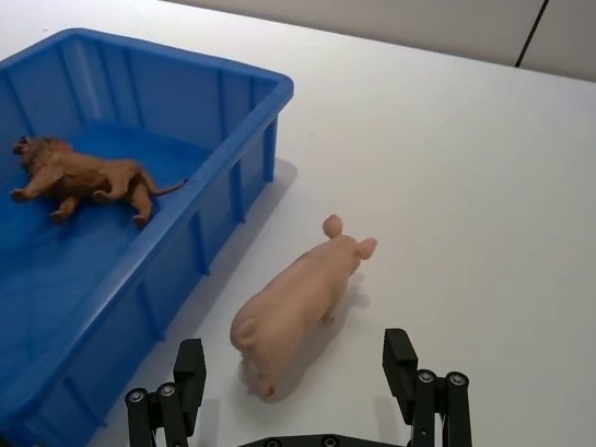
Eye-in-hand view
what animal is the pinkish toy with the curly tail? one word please pig
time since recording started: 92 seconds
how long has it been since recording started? it's been 92 seconds since recording started.
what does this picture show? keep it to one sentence a gripper is positioned near a toy pig on a white surface, next to a blue bin holding a toy lion.
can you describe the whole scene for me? a pink toy pig stands on a white surface between the black fingers of a gripper. to the left is a blue plastic bin with a brown toy lion lying on its side inside it.
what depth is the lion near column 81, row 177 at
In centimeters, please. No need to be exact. about 26 cm
